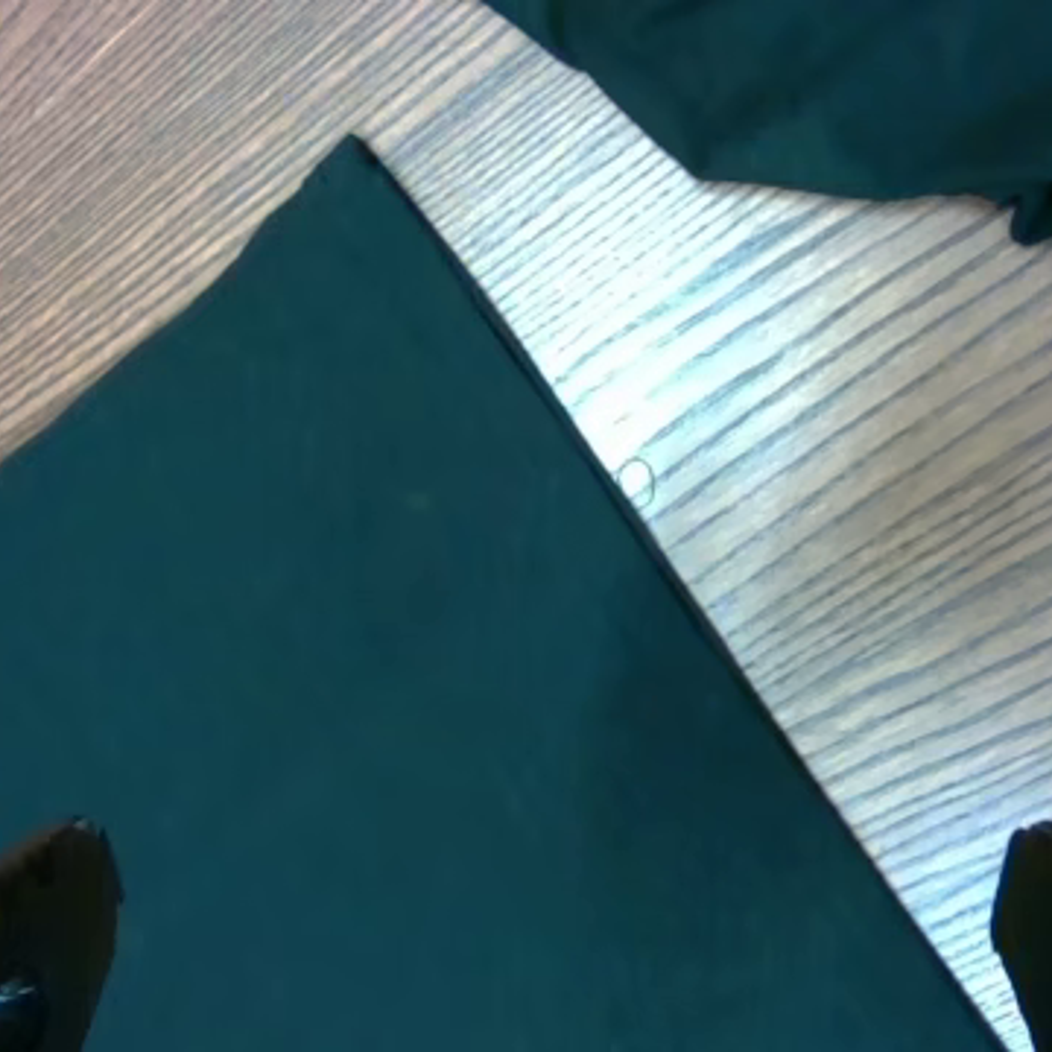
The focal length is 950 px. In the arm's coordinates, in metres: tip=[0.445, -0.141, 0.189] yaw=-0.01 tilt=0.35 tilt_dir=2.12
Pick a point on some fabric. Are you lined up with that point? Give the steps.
Fabric: pixel (293, 629)
Where the gripper would land: (681, 556)
Gap right in the picture ~ -0.128 m
Gap up in the picture ~ -0.030 m
Picture right, in the arm's axes = (cos(yaw), sin(yaw)) = (cos(-0.01), sin(-0.01)) = (1.000, -0.010)
Picture up, in the arm's axes = (-sin(yaw), cos(yaw)) = (0.010, 1.000)
Move = gap right * picture right + gap up * picture up = -0.128 * (1.000, -0.010) + (-0.030) * (0.010, 1.000) = (-0.128, -0.029) m
Target = tip + move = (0.445, -0.141) + (-0.128, -0.029) = (0.317, -0.170) m
Length of the move = sqrt((-0.128)**2 + (-0.029)**2) = 0.131 m
Lined up (within 0.02 m)? 0.131 >= 0.02, so no
